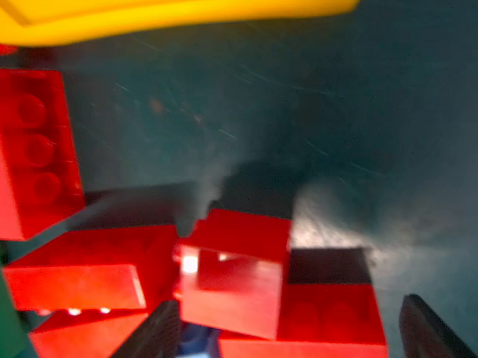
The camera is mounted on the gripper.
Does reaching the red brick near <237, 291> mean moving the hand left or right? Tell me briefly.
The red brick near <237, 291>? left.
